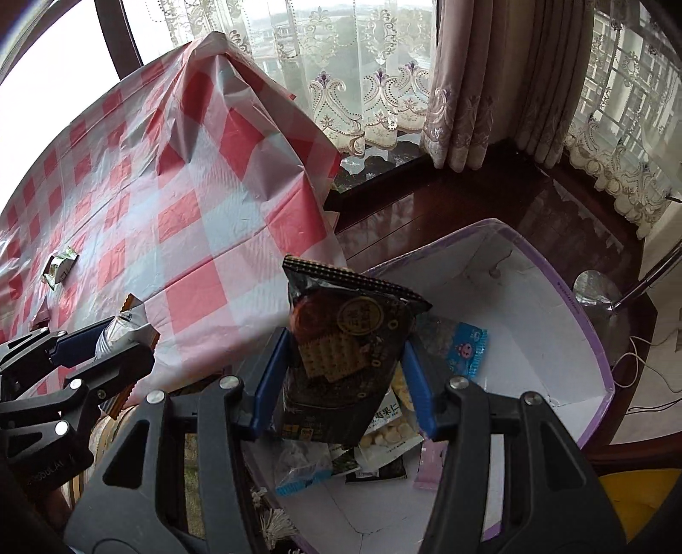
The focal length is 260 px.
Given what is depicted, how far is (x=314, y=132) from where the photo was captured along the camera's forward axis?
1.187ft

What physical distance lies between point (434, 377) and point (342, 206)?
99.8cm

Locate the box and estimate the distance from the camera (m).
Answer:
[567, 307], 0.194 m

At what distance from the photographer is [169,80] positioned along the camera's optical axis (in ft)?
0.998

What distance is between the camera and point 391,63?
73.2 centimetres

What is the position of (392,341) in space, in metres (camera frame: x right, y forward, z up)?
(0.020, 0.107, -0.033)

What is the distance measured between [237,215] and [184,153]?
0.497 feet

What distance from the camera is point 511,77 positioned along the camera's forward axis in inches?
29.95

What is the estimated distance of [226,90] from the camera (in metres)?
0.203

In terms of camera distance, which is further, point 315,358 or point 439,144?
point 439,144

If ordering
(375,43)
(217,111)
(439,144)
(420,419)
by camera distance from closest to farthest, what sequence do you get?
(420,419)
(217,111)
(375,43)
(439,144)

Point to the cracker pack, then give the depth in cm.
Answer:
(345, 354), 10.7 cm

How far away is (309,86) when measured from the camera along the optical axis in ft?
2.483

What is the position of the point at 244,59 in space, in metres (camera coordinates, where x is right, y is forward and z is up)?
(-0.121, 0.223, 0.244)

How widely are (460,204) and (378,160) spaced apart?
1.405ft

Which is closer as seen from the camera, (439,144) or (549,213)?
(439,144)

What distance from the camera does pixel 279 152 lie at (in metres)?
0.209

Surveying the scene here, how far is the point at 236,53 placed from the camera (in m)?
0.213

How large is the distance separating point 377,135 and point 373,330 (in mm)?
1033
